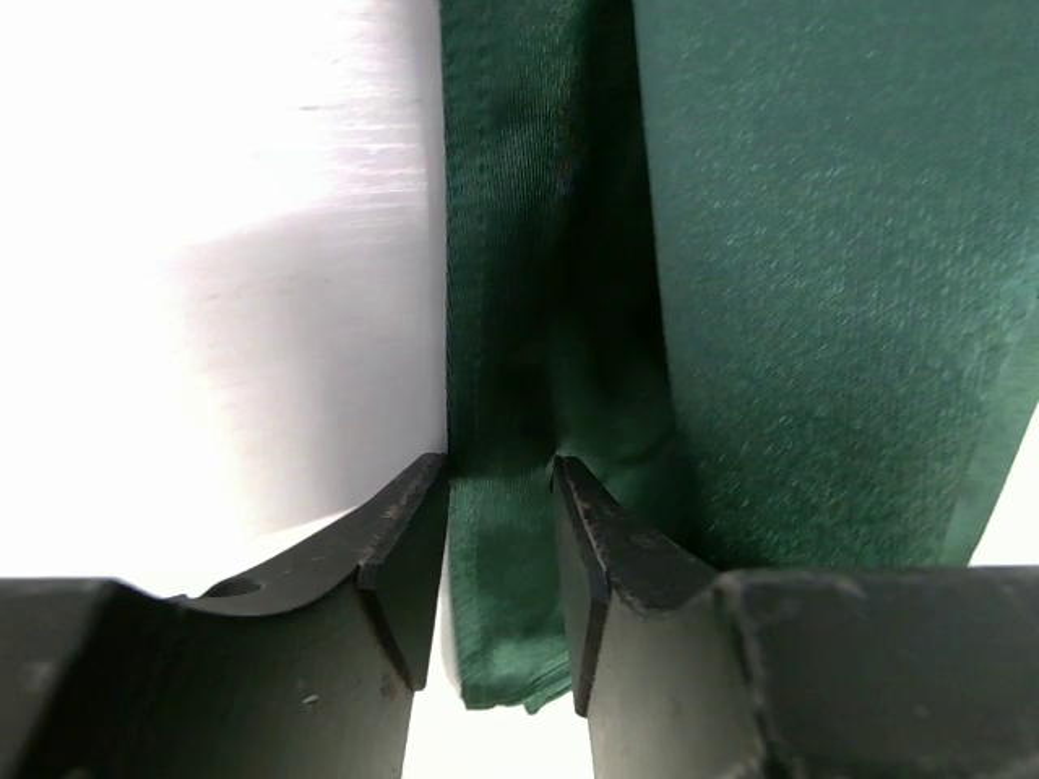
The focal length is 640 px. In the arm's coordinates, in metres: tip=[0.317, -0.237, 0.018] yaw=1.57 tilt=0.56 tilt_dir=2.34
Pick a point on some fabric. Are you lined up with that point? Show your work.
Fabric: at (823, 219)
Spot straight below the gripper: (494, 461)
Offset right in the image: about 0.041 m
Offset up in the image: about 0.062 m
Image right, in the arm's axes = (cos(yaw), sin(yaw)) = (cos(1.57), sin(1.57)) = (0.001, 1.000)
Image up, in the arm's axes = (-sin(yaw), cos(yaw)) = (-1.000, 0.001)
Move = offset right * image right + offset up * image up = 0.041 * (0.001, 1.000) + 0.062 * (-1.000, 0.001) = (-0.062, 0.041) m
Goal = tip + move = (0.317, -0.237) + (-0.062, 0.041) = (0.255, -0.196) m
Distance to move = sqrt((-0.062)^2 + 0.041^2) = 0.074 m
Lined up (within 0.02 m)? 0.074 >= 0.02, so no
